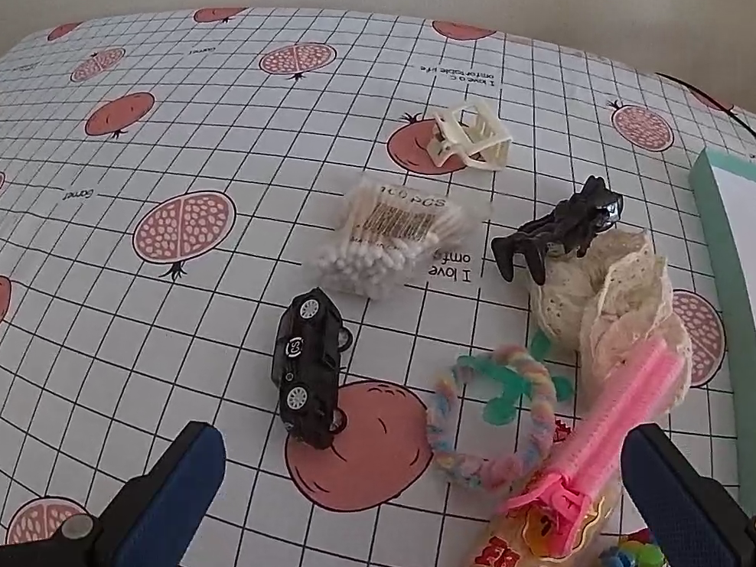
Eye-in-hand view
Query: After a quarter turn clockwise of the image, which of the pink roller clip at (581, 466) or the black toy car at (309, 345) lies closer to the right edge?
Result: the black toy car
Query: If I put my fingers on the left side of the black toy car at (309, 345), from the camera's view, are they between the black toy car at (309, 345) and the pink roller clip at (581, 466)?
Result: no
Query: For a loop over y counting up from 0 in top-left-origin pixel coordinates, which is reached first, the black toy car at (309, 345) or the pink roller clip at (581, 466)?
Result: the black toy car
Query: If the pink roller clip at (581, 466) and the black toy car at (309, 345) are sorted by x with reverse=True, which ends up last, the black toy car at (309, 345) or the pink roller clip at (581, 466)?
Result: the black toy car
